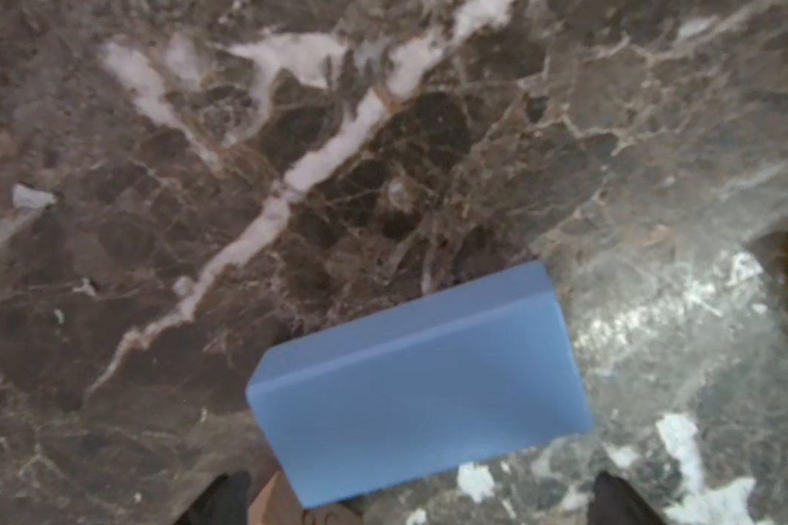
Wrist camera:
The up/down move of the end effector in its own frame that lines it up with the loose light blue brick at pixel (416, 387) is 2.1 centimeters up.
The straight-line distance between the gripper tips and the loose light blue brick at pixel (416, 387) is 2.2 centimeters.
